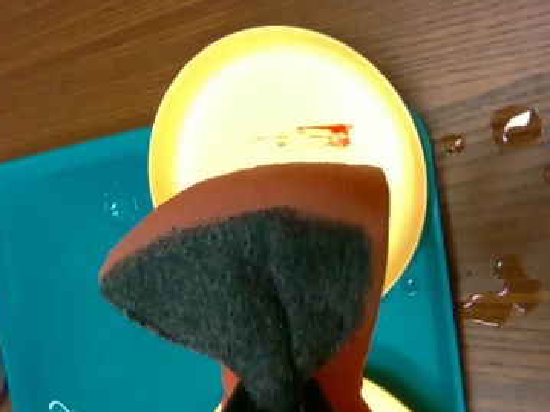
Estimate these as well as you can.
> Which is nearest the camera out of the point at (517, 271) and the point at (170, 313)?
the point at (170, 313)
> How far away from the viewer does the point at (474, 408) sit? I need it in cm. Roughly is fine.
approximately 30 centimeters
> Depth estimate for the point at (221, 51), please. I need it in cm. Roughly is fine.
approximately 30 centimeters
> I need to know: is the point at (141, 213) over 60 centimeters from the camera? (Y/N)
N
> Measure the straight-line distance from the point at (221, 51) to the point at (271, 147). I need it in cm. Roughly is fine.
approximately 7 centimeters
